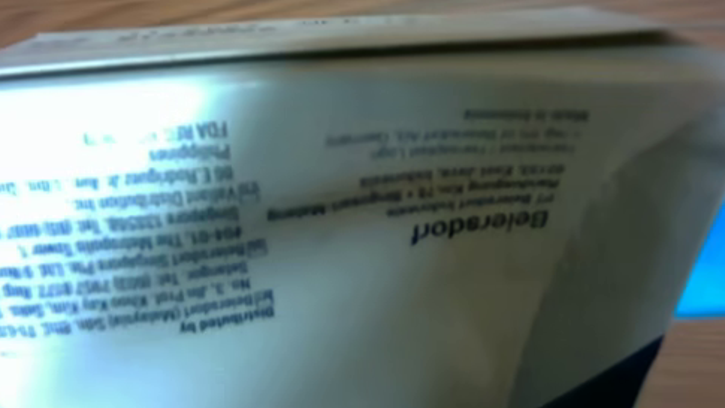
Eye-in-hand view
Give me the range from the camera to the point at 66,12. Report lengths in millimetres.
340 millimetres
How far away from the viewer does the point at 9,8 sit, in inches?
13.7 inches
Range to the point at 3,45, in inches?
13.8 inches
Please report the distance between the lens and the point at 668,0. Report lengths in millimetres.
274 millimetres
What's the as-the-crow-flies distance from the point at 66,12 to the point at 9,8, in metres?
0.050 metres
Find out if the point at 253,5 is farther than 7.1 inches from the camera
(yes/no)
yes
